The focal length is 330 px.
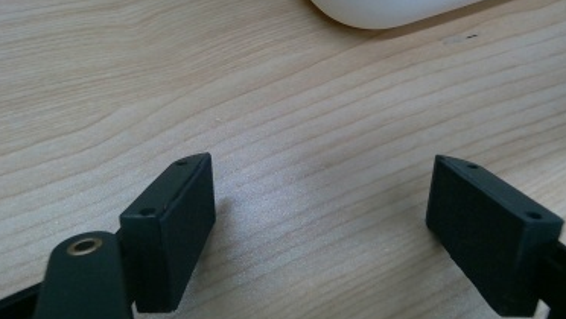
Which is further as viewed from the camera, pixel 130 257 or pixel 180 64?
pixel 180 64

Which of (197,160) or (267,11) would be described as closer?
(197,160)

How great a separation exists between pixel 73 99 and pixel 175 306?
0.332ft

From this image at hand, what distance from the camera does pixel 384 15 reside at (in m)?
0.131

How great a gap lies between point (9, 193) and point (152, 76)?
0.210 feet

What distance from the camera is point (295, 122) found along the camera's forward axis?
123 mm

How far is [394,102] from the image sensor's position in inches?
5.02

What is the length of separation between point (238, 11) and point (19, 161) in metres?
0.107

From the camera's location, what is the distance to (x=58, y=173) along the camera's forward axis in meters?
0.114

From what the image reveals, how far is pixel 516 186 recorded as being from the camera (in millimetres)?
110

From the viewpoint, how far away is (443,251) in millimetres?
100

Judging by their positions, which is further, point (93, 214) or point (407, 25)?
point (407, 25)

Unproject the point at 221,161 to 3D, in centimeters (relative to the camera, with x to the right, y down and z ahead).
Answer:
(-2.2, 0.1, 11.6)

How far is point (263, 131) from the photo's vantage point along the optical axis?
122 millimetres

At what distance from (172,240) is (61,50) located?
12.2 centimetres

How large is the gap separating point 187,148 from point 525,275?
10.2cm

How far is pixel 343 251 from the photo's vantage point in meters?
0.100

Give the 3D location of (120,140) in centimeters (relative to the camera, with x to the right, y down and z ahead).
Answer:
(-5.9, -0.7, 12.0)

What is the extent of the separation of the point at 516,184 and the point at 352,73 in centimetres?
7.2

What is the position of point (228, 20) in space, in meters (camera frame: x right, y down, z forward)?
(-0.025, -0.064, 0.151)

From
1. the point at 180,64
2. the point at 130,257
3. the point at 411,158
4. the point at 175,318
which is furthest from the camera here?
the point at 180,64

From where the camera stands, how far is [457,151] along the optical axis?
11.7cm

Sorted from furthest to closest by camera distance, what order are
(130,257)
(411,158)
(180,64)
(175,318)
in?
(180,64) → (411,158) → (175,318) → (130,257)
